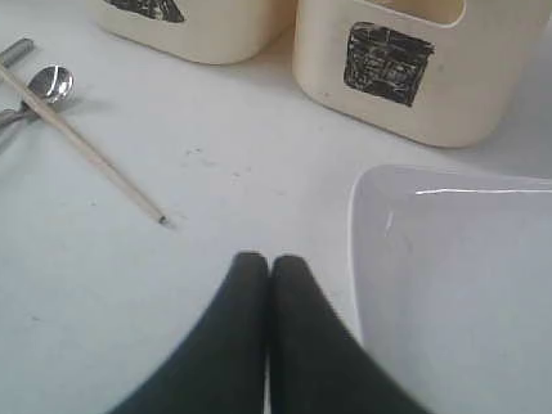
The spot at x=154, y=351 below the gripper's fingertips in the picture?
Yes.
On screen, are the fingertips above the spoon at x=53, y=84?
No.
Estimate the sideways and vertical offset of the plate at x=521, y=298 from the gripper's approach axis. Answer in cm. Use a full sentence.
The alignment correction needed for the plate at x=521, y=298 in the end effector's frame is 13.4 cm right and 12.9 cm down.
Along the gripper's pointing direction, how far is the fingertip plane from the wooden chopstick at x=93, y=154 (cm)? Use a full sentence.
The forward distance from the fingertips along the tool axis to the wooden chopstick at x=93, y=154 is 26.0 cm.
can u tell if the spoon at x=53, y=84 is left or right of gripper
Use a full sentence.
Measured against the claw, the spoon at x=53, y=84 lies left.
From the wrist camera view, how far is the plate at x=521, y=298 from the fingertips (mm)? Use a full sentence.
The gap from the gripper tips to the plate at x=521, y=298 is around 258 mm.
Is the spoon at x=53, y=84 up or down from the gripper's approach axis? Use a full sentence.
For pointing at the spoon at x=53, y=84, the required vertical shift in the gripper's frame is down.
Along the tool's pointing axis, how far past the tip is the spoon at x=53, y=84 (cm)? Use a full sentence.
The approach depth from the fingertips to the spoon at x=53, y=84 is about 31.9 cm.
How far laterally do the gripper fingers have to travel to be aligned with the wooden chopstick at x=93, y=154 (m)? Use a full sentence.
The lateral move that lines the hand up with the wooden chopstick at x=93, y=154 is 0.105 m left.
